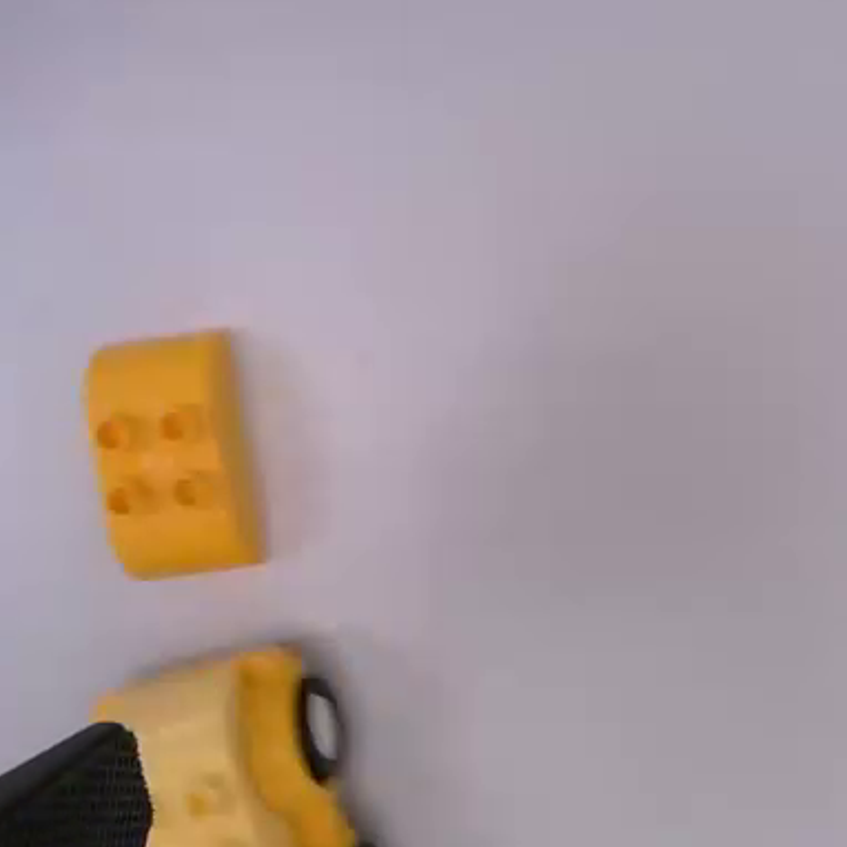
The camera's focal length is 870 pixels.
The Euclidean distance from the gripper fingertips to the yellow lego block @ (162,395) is 154 millimeters.
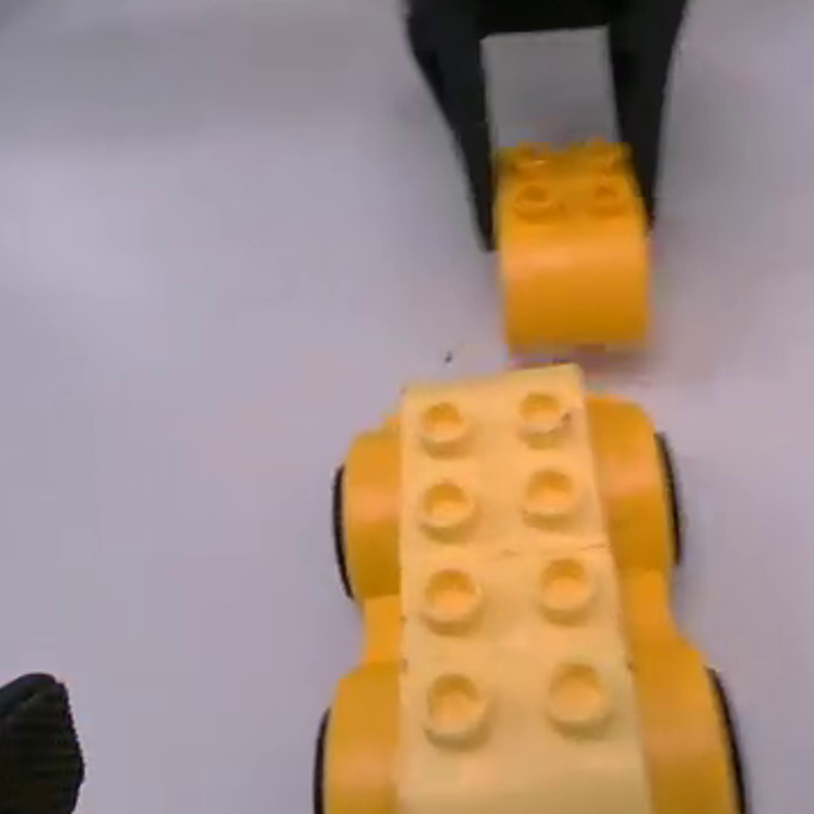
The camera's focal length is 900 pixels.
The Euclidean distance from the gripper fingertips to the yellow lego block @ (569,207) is 129 millimeters.
